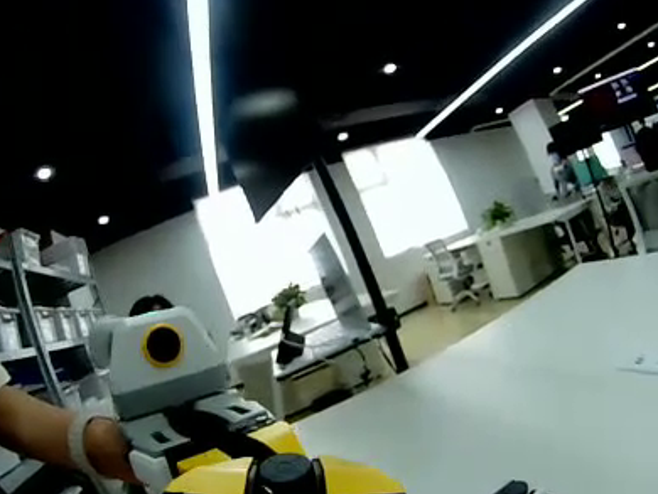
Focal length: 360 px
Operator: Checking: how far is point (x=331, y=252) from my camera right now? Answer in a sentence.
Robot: Seen from the camera, point (x=331, y=252) lies at a depth of 34.9 inches.
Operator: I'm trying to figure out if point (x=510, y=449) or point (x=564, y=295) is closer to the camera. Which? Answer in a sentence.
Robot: Between point (x=510, y=449) and point (x=564, y=295), the lens is nearest to point (x=510, y=449).
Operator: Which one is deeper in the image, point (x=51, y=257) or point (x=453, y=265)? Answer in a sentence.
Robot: Of the two, point (x=453, y=265) and point (x=51, y=257), the farther is point (x=453, y=265).
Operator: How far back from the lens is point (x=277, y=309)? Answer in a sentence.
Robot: The z-distance from the camera to point (x=277, y=309) is 136.8 inches.
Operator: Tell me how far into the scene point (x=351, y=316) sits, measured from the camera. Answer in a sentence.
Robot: Measured from the camera, point (x=351, y=316) is 36.6 inches away.
